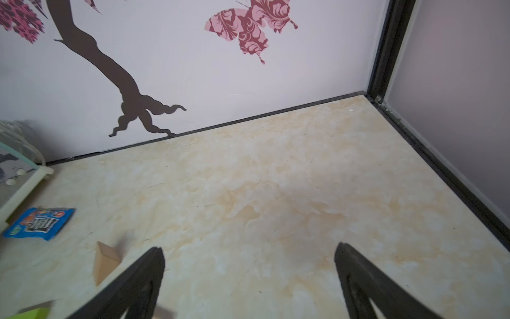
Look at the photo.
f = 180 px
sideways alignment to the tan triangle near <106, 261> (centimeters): left by 22.0
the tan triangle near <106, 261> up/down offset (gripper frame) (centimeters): down by 17.3
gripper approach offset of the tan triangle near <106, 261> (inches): 4.4
